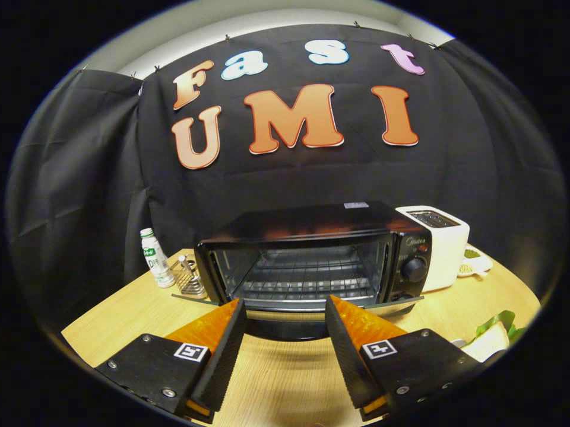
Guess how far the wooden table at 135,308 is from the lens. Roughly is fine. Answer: It's roughly 32 cm from the lens.
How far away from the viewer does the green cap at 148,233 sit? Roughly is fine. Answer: Maybe 38 cm.
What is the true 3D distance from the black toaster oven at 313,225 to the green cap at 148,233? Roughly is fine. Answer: Roughly 39 cm in a straight line.
